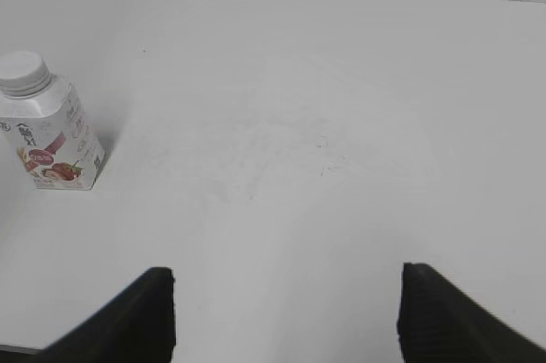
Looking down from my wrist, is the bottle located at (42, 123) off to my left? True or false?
True.
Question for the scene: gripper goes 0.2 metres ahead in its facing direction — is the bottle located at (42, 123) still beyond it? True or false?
True.
